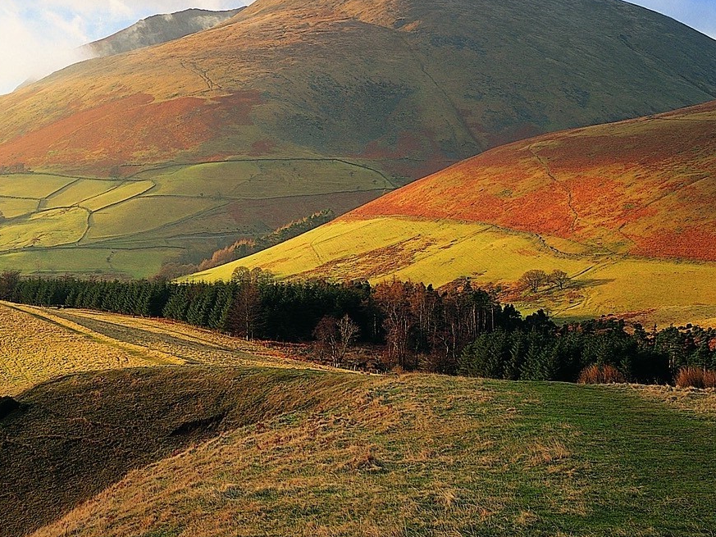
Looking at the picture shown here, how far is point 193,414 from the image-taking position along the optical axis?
2927cm

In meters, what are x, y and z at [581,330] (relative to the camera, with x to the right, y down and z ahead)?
(17.10, 5.10, 63.51)

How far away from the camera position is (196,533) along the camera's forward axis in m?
17.0

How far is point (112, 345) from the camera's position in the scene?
42998 millimetres

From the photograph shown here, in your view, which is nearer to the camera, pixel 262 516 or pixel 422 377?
pixel 262 516

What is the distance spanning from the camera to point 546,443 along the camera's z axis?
74.6 feet

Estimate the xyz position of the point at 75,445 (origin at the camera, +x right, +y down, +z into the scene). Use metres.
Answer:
(-10.69, 6.75, 27.00)

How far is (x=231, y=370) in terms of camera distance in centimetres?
3332

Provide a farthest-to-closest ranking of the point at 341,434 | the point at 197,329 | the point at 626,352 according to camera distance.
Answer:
the point at 197,329 > the point at 626,352 > the point at 341,434

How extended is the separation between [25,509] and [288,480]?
9.60 m

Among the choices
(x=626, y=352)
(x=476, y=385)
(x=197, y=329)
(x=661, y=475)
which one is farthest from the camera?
(x=197, y=329)

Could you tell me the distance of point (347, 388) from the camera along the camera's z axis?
31.0 m

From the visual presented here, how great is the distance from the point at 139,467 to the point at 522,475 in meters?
13.2

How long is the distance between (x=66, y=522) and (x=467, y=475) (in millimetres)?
11438

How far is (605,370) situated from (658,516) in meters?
27.5

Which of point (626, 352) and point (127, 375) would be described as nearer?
point (127, 375)

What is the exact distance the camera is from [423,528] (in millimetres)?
16390

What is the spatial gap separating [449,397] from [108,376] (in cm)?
1499

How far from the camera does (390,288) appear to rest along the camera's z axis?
81.4 metres

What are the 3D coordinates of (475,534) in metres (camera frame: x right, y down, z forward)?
(2.34, 5.54, 16.00)

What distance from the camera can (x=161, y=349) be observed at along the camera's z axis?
43926 mm

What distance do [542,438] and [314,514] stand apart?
845 centimetres

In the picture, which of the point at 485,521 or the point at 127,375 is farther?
the point at 127,375
